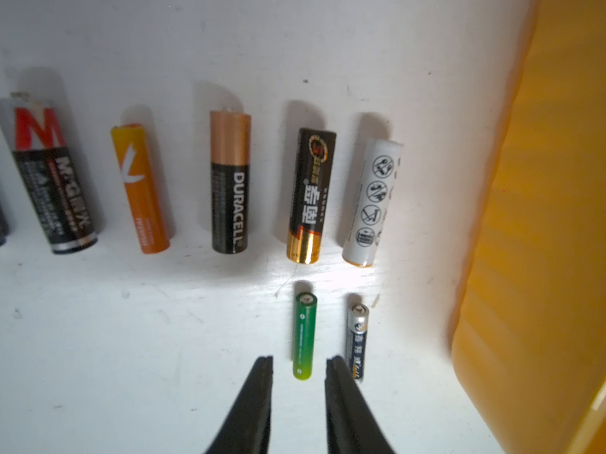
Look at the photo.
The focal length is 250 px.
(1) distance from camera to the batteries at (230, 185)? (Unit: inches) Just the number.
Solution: 3
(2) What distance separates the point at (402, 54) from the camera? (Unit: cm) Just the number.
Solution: 9
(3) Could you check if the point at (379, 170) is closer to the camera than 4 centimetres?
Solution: no
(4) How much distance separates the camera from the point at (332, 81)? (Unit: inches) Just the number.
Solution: 4
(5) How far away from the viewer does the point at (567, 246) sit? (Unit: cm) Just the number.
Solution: 8
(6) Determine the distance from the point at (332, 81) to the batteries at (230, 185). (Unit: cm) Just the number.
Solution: 5
